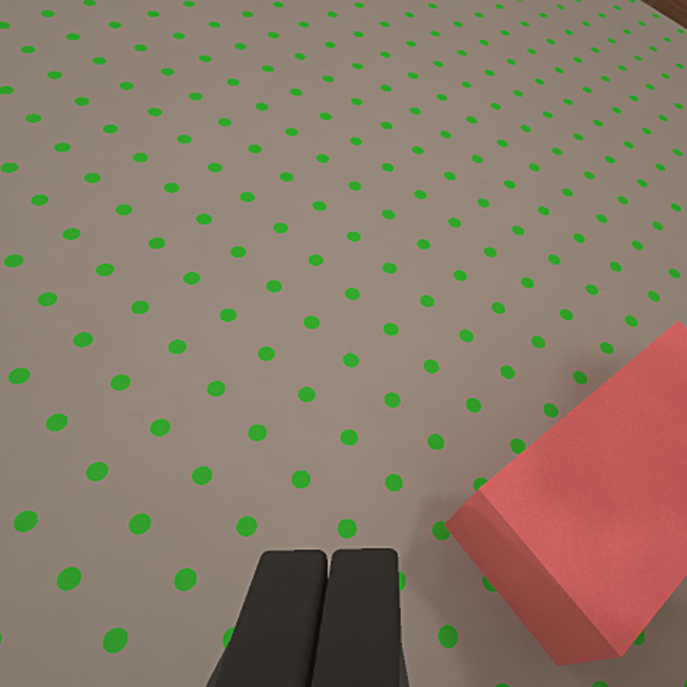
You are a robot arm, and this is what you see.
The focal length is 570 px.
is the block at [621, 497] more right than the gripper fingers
yes
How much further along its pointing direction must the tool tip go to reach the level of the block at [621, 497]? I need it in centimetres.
Looks like 4.3 centimetres.
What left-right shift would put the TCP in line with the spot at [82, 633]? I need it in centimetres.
It comes to 6.2 centimetres to the left.
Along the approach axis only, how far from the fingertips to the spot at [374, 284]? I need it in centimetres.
11.9 centimetres.
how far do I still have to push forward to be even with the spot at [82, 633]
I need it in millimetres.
About 31 millimetres.
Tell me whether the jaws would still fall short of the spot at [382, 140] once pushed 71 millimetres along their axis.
yes
